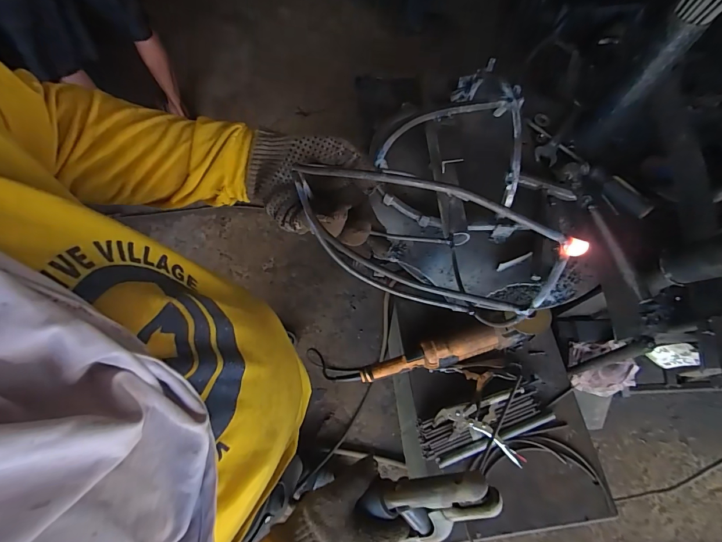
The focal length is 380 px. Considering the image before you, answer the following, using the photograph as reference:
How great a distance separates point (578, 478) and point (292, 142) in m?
0.754

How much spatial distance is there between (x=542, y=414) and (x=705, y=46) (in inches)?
71.42

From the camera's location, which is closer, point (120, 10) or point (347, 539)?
point (347, 539)

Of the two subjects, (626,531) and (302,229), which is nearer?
(302,229)

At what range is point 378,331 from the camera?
1.337 meters

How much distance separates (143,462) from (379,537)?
25.9cm

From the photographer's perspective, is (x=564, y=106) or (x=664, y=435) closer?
(x=564, y=106)

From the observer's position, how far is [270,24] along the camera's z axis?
222.2 centimetres

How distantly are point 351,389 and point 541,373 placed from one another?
0.653 metres

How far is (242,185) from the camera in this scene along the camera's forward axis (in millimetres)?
382

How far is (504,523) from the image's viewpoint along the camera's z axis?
0.669 meters

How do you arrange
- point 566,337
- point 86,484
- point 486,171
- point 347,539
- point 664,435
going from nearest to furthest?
point 86,484
point 347,539
point 486,171
point 566,337
point 664,435

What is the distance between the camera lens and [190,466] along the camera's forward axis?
0.233 meters

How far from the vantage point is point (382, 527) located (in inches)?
15.00

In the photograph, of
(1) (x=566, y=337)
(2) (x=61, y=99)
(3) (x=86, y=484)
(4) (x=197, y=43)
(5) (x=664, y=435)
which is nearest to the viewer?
(3) (x=86, y=484)

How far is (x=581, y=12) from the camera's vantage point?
162.3cm

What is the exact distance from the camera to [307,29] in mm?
2218

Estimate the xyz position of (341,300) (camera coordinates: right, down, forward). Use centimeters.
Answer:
(-7.1, 10.6, 138.6)

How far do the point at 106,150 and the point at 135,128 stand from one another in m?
0.031

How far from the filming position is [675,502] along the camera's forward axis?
1119 mm

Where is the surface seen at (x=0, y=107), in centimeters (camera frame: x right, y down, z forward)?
(-23.5, -10.6, 24.9)

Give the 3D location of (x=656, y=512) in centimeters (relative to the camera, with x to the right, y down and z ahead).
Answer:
(85.4, 69.9, 110.7)

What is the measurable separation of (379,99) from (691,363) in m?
0.657
